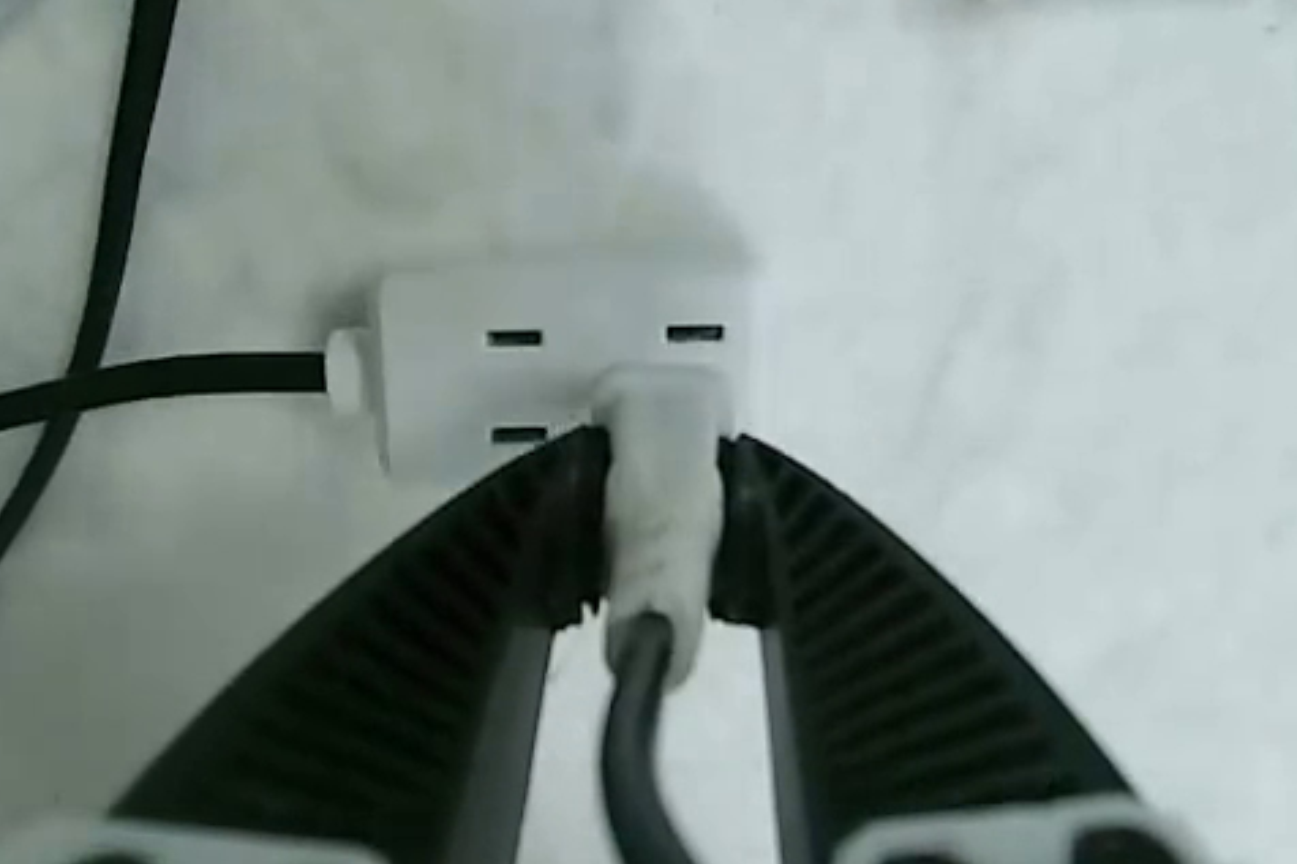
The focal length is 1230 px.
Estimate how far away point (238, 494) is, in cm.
17.6
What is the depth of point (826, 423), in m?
0.17
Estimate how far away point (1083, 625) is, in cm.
17.0
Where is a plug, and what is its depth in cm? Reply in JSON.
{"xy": [655, 524], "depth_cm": 12.2}
